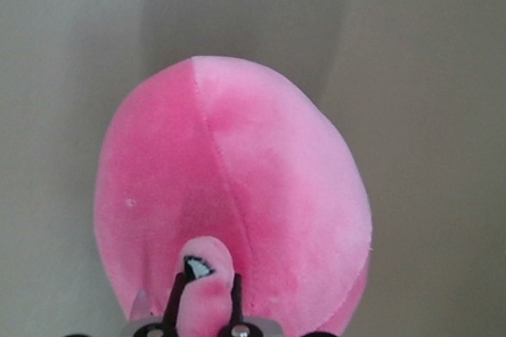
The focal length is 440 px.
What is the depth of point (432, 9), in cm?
39.0
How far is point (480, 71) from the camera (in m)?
0.418
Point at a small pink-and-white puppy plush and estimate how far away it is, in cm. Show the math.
Location: (226, 171)
Edges: (111, 280), (347, 148)
Span in the image = √((347 - 111)² + (280 - 148)²) = 270 px
Physical span ≈ 11.4 cm
Depth = focal length · physical span / span in the image = 440 · 11.4 / 270 = 18.6 cm
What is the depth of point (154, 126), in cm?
18.2
